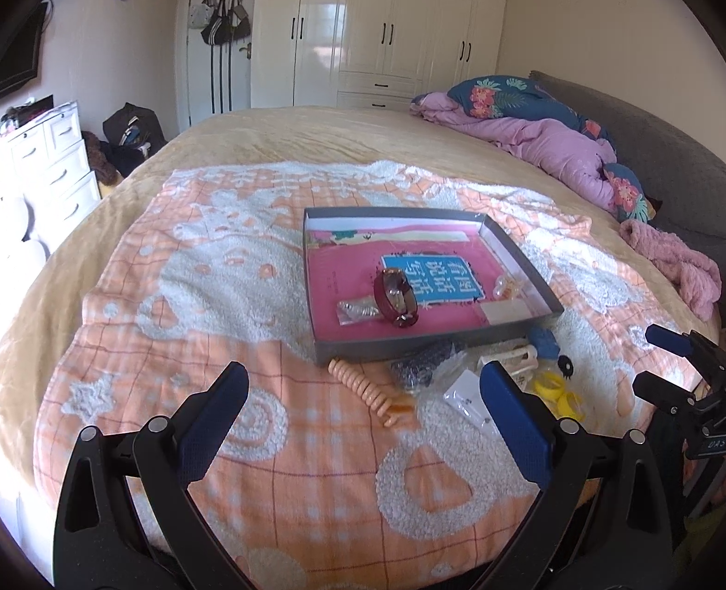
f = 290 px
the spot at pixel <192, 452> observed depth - 6.1 centimetres
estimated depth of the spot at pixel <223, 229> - 39.4 centimetres
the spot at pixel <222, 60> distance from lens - 199.4 centimetres
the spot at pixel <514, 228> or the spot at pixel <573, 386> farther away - the spot at pixel <514, 228>
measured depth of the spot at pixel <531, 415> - 7.0 centimetres
